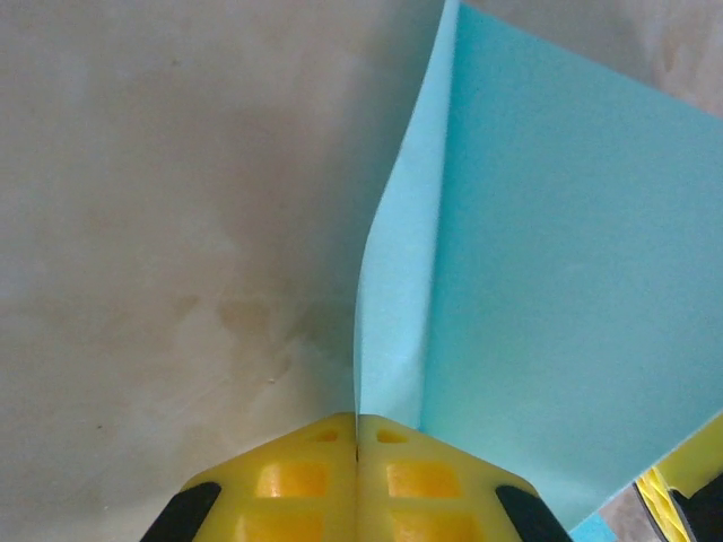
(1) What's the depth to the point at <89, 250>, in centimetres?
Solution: 6.4 centimetres
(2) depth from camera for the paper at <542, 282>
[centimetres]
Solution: 11.1 centimetres
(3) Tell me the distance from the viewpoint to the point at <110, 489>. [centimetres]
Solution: 7.9 centimetres
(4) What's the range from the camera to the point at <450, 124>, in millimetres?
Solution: 96 millimetres
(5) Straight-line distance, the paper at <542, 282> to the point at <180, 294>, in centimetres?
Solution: 8.5 centimetres
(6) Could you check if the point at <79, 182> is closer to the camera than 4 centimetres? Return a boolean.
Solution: false
